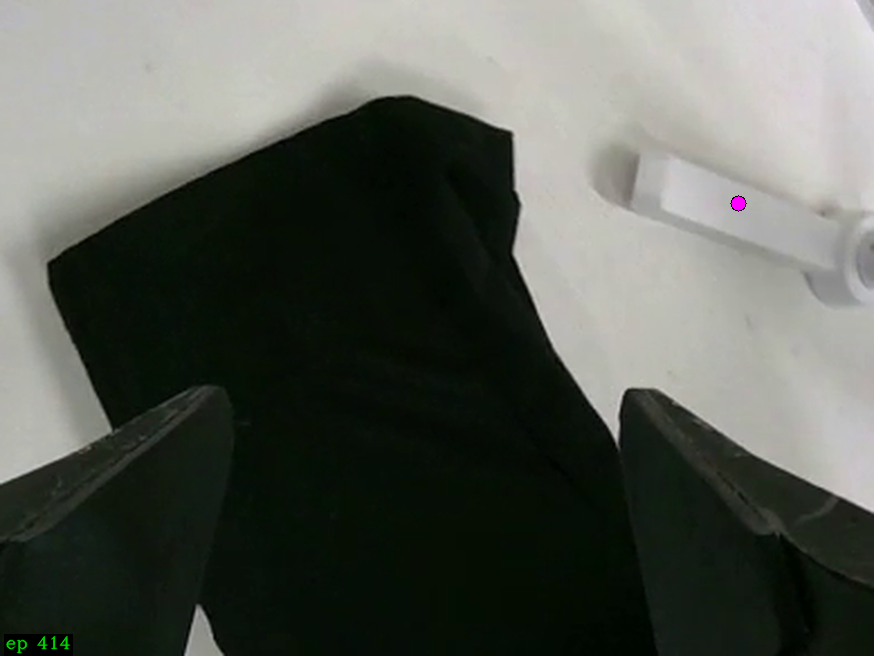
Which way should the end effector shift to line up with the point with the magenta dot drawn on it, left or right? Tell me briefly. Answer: Looks like right.
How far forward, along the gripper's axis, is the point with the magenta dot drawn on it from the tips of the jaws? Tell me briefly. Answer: The point with the magenta dot drawn on it: 0.260 m.
